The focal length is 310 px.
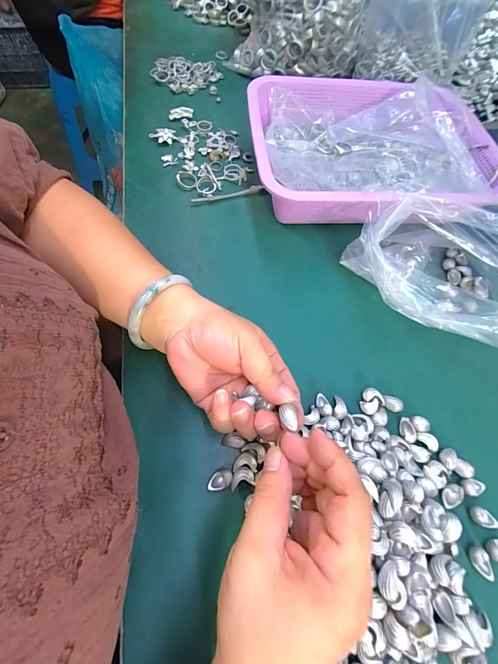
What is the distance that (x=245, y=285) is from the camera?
0.337 meters

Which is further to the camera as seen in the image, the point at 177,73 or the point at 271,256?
the point at 177,73

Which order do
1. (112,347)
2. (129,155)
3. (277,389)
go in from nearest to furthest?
(277,389) < (112,347) < (129,155)

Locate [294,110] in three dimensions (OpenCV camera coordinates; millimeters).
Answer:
(64, -315, 381)

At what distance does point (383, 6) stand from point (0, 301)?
60.9 centimetres

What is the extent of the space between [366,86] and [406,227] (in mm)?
215

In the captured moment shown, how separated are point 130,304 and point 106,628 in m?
0.176

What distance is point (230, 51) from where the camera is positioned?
0.479 m

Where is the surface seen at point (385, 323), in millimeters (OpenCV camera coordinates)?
(147, -17, 348)

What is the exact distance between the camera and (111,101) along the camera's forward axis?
1.857ft

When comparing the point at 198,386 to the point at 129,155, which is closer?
the point at 198,386

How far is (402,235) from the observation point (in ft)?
1.217

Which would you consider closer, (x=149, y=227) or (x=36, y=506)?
(x=36, y=506)

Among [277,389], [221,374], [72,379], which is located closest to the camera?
[72,379]

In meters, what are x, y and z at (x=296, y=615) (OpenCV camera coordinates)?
(0.019, 0.117, 0.166)

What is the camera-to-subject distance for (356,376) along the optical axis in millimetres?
325

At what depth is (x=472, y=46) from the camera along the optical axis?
0.582 metres

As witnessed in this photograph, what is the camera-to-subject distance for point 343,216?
1.162 ft

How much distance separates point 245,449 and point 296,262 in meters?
0.200

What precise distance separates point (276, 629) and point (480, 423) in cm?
26.6

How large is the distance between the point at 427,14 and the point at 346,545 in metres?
0.680

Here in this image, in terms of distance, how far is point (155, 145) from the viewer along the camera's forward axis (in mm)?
388

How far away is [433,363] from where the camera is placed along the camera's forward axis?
33.8 cm
